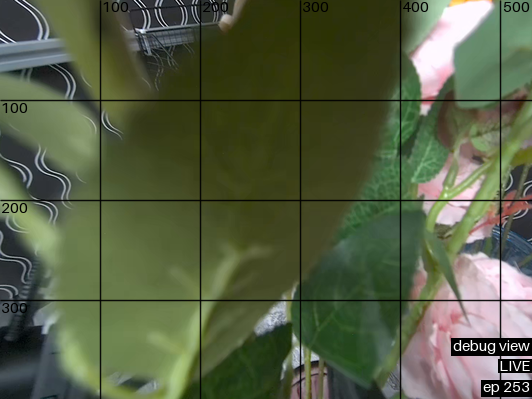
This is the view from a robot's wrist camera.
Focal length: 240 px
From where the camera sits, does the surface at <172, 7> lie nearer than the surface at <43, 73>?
No
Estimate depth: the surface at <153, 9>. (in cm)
50.6 centimetres
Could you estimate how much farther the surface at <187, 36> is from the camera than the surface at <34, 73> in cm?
11.3 centimetres
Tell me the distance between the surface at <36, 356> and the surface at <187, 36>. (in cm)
56.3 centimetres
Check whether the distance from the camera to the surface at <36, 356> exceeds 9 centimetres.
Yes
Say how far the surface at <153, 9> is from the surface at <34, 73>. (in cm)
23.6 centimetres
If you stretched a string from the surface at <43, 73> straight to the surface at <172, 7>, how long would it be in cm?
26.4 centimetres
